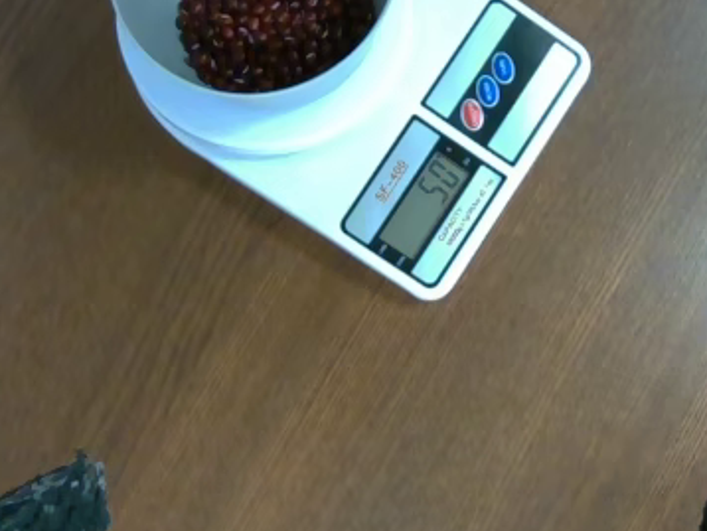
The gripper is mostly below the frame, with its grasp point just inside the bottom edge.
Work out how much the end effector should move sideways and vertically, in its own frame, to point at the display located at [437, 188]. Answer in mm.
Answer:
The alignment correction needed for the display located at [437, 188] in the gripper's own frame is 12 mm to the right and 26 mm down.
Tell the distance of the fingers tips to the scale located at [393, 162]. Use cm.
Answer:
The distance separating the scale located at [393, 162] from the fingertips is 23.7 cm.
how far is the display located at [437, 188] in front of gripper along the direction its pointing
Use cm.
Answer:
The approach-axis offset between the TCP and the display located at [437, 188] is 23.3 cm.
